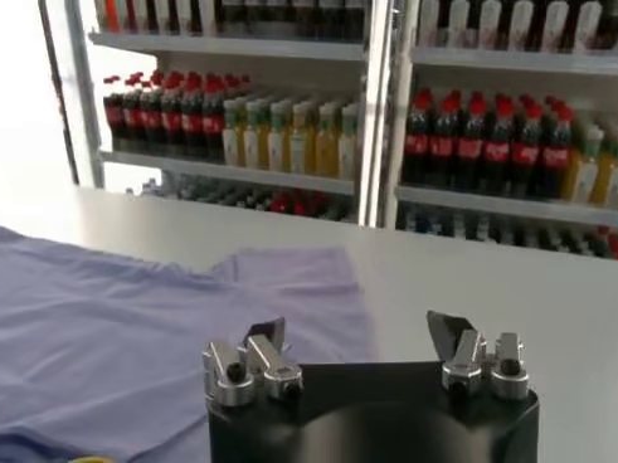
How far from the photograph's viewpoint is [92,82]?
2140 mm

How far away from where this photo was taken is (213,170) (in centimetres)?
132.0

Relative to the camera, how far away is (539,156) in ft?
3.335

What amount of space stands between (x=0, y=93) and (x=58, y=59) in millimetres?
1435

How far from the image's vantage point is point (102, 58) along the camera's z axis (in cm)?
207.4

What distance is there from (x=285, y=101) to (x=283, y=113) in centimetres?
5.9

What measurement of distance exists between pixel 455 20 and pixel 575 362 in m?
0.915

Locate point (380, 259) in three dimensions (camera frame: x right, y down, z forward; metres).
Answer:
(0.099, 0.039, 0.564)

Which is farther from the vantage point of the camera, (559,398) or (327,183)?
(327,183)

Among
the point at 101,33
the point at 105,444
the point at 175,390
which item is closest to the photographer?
the point at 105,444

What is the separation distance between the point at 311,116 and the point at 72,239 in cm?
77.3

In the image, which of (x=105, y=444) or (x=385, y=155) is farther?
(x=385, y=155)

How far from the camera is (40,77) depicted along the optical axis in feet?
7.441

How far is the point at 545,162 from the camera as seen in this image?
100.2 centimetres

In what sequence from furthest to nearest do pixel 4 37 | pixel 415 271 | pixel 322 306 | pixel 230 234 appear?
pixel 4 37
pixel 230 234
pixel 415 271
pixel 322 306

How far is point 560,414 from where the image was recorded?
1.035 feet

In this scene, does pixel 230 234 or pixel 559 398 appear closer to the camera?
pixel 559 398

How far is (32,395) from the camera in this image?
1.142 ft

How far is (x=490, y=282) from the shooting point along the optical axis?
506 mm

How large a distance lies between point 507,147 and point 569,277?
604 millimetres

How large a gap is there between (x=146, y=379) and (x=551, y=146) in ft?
3.350

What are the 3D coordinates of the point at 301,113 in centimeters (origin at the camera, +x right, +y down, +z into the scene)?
(-1.9, -33.4, 120.0)

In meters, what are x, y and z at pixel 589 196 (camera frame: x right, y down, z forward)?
(0.715, -0.088, 0.996)
